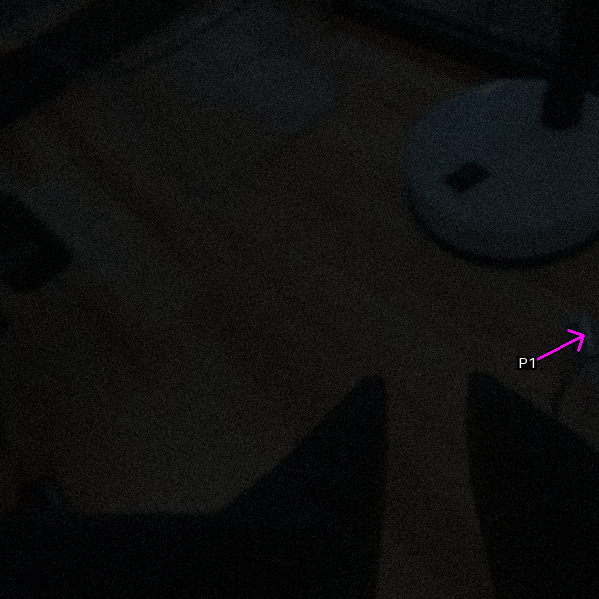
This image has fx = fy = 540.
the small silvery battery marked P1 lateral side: right
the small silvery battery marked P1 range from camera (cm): 25.7
